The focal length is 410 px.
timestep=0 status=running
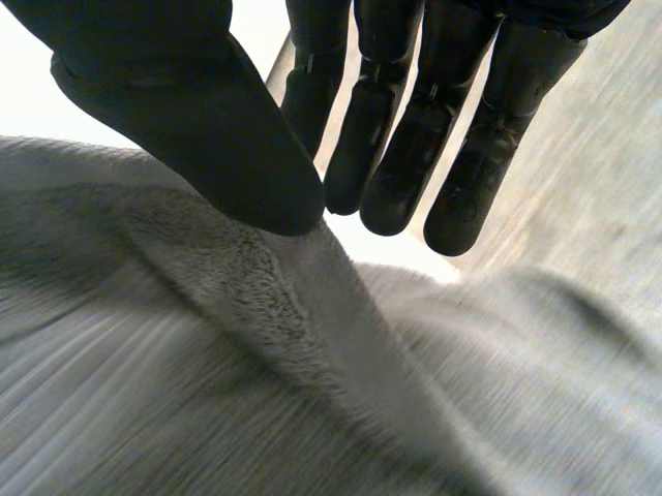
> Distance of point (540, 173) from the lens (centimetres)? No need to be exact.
In camera coordinates, point (540, 173) has a depth of 52 centimetres.
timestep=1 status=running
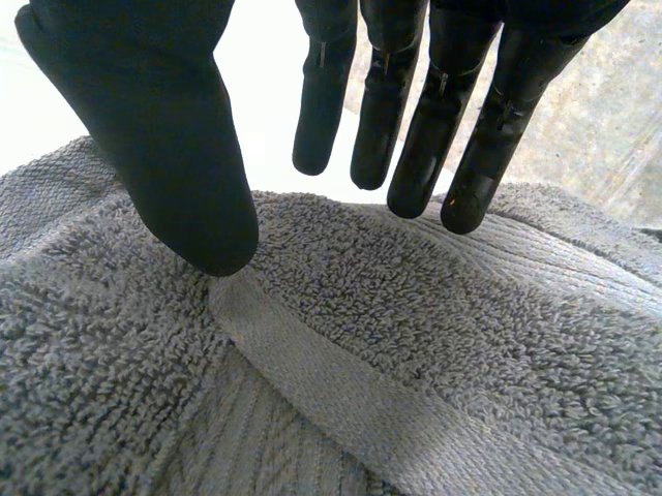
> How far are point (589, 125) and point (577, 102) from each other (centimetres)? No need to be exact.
The straight-line distance between point (589, 125) and point (577, 102) is 3 centimetres.
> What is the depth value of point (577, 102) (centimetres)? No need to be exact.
Seen from the camera, point (577, 102) lies at a depth of 50 centimetres.
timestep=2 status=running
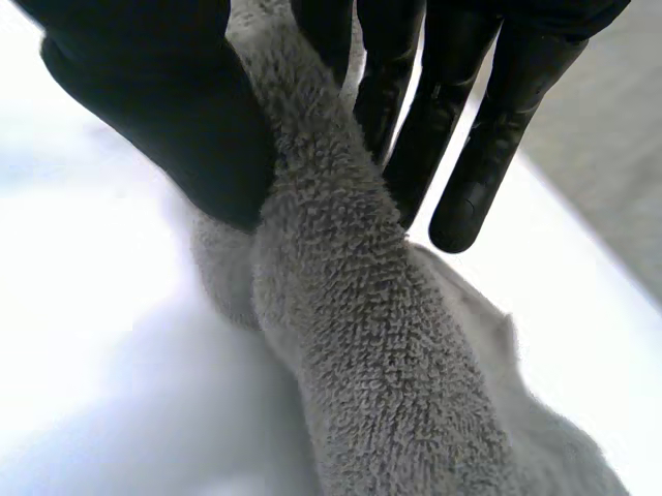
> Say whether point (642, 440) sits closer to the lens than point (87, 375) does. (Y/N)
N
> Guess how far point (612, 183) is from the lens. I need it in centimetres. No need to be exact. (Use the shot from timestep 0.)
Point (612, 183) lies at roughly 47 centimetres from the camera.
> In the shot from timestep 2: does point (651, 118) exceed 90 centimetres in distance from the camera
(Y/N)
N
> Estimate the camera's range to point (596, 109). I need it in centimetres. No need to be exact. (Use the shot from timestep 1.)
The camera sees point (596, 109) at a depth of 48 centimetres.
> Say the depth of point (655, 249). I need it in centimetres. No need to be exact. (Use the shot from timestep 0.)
The estimated depth of point (655, 249) from the camera is 44 centimetres.
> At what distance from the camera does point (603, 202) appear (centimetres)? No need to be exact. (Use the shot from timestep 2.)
The distance from the camera to point (603, 202) is 63 centimetres.
